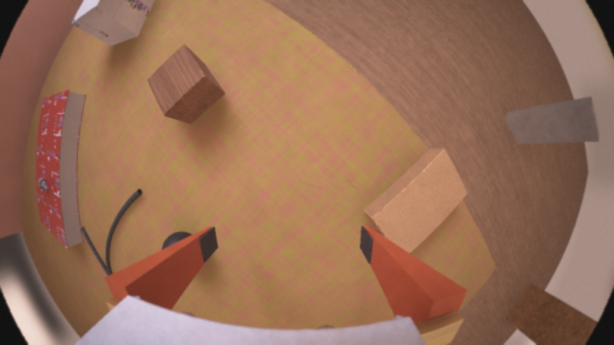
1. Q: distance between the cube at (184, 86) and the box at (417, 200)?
Approximately 192 mm
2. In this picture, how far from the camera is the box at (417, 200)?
Approximately 142 mm
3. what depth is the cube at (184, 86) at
Approximately 116 mm
